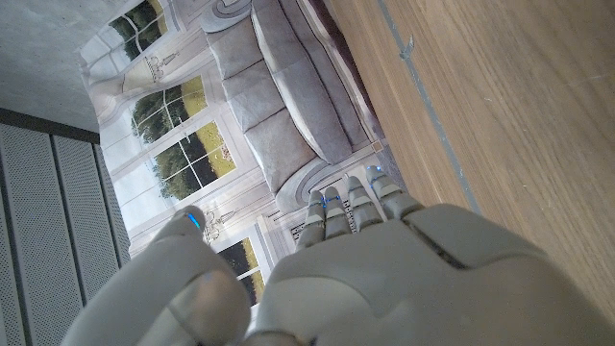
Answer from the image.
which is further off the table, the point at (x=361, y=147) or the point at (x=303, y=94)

the point at (x=303, y=94)

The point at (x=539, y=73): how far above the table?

about 0.0 centimeters

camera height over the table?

about 16.7 centimeters

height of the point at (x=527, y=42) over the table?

about 0.0 centimeters

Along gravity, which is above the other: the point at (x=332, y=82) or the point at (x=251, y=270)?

the point at (x=251, y=270)

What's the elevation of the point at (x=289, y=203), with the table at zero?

about 31.8 centimeters

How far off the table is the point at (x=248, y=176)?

about 41.7 centimeters

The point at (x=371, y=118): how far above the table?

about 1.6 centimeters

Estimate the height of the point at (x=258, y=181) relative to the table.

about 39.3 centimeters

